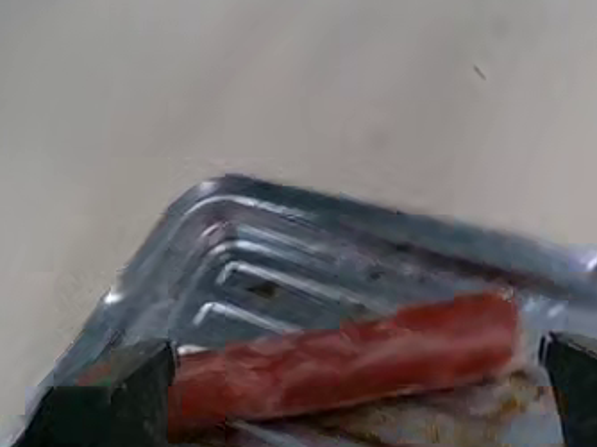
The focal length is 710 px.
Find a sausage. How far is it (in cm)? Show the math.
Pixel: (465, 340)
Opposite edges: (334, 330), (350, 405)
Apparent span = sqrt((350 - 334)^2 + (405 - 330)^2) = 77 px
True span ≈ 1.6 cm
Depth = focal length * true span / apparent span = 710 * 1.6 / 77 = 14.8 cm
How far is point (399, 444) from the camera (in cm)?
14.7
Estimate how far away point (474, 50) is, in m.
0.21
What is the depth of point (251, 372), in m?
0.15
